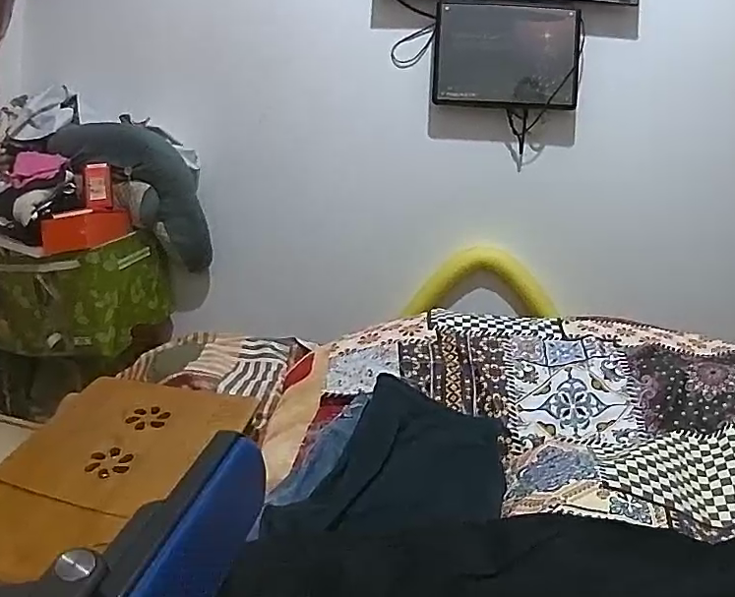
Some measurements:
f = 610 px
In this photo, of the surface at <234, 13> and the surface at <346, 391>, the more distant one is the surface at <234, 13>.
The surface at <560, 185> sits one hundred sixty-five centimetres from the camera.
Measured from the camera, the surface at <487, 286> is one hundred seventy-five centimetres away.
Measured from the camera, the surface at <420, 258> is one hundred seventy-nine centimetres away.
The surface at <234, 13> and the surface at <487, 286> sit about one hundred twelve centimetres from each other.
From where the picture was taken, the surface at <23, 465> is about seventy-eight centimetres away.
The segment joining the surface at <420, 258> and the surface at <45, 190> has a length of one hundred eleven centimetres.
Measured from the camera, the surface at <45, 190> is one hundred fifty centimetres away.
